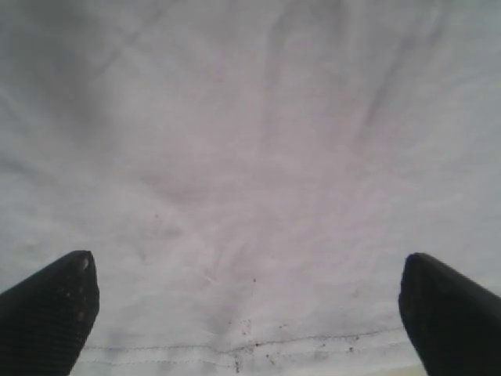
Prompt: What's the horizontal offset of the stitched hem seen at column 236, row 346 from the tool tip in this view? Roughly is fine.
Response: Left 7 millimetres.

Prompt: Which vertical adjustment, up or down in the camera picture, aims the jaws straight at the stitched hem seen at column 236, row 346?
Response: Down.

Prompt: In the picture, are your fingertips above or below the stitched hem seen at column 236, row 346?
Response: Above.

